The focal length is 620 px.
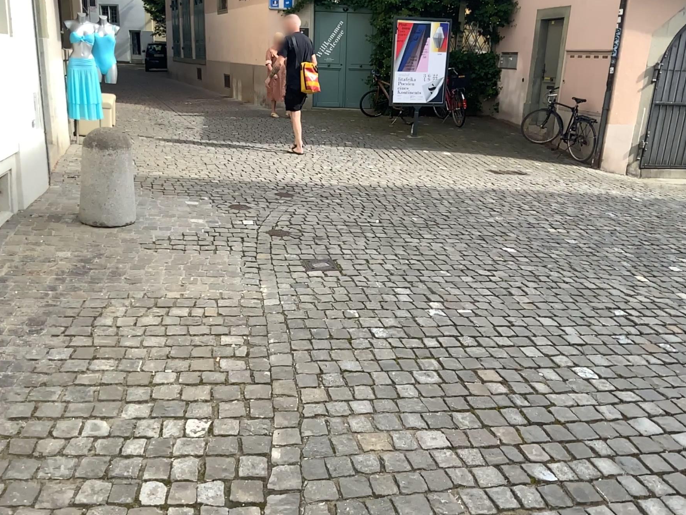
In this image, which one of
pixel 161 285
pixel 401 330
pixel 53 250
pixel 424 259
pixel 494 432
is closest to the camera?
pixel 494 432

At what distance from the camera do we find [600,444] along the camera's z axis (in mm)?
2443

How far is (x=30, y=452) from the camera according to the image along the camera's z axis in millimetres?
2062

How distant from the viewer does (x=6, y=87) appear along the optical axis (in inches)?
168

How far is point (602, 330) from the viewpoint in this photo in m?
3.55

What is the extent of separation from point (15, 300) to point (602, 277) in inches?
150

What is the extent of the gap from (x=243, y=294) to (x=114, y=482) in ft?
5.41

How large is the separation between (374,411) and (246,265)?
1.80 metres

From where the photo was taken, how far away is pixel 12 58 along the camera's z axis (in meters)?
4.38

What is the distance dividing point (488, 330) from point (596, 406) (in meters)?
0.77

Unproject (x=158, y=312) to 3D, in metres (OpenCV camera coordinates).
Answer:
(-0.95, 0.28, 3.20)

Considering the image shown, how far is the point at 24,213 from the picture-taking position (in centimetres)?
462

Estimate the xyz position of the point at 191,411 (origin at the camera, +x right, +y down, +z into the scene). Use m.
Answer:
(-0.58, 0.59, 2.38)

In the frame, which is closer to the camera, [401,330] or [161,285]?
[401,330]

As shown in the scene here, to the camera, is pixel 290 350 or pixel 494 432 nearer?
pixel 494 432

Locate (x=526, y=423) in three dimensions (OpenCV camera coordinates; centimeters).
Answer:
(74, 67, 252)

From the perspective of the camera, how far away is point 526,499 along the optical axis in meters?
2.09

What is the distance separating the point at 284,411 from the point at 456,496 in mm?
733

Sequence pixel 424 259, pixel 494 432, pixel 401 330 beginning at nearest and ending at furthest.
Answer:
pixel 494 432 < pixel 401 330 < pixel 424 259

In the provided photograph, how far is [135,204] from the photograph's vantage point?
15.5 ft

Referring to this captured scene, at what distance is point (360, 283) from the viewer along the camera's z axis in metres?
3.90

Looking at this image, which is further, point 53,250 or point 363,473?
point 53,250

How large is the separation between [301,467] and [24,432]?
0.98m
